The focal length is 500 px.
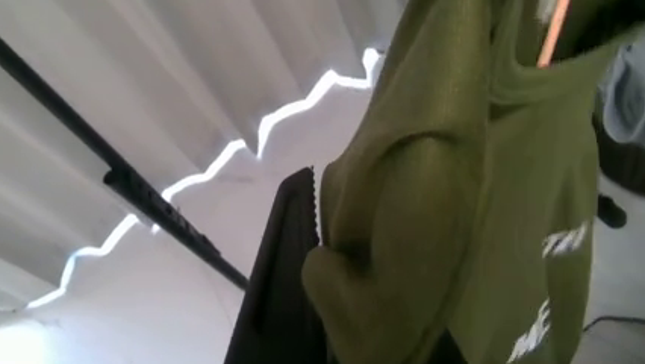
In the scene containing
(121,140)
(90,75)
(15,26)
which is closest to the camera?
(15,26)

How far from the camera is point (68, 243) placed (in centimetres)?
152.9

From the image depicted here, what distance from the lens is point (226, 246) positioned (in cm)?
143.6

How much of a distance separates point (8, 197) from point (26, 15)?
1.749ft

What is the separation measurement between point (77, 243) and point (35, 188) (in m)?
0.278

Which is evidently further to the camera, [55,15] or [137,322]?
[137,322]

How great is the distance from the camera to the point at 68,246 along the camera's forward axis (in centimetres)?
153.3

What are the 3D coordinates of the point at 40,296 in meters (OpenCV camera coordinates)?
(-0.924, 0.374, 1.528)

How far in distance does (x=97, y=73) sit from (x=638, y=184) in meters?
1.285

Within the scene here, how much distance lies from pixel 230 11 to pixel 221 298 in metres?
0.775

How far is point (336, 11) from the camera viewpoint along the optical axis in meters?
1.431

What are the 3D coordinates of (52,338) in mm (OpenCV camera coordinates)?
(-839, 487, 1447)

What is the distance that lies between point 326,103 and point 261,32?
0.333 meters

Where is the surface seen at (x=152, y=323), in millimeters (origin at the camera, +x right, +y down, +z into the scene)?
(-490, 407, 1371)

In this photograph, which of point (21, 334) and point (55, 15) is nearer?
point (55, 15)

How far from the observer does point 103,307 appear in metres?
1.452

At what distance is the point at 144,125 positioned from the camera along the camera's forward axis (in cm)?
139.1

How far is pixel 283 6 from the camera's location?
137.8 centimetres

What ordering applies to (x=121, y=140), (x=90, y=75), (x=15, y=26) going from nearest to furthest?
1. (x=15, y=26)
2. (x=90, y=75)
3. (x=121, y=140)

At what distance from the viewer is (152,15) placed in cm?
119.5

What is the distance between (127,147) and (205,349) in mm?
618

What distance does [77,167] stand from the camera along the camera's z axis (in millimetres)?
1334

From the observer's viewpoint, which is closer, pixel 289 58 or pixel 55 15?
pixel 55 15
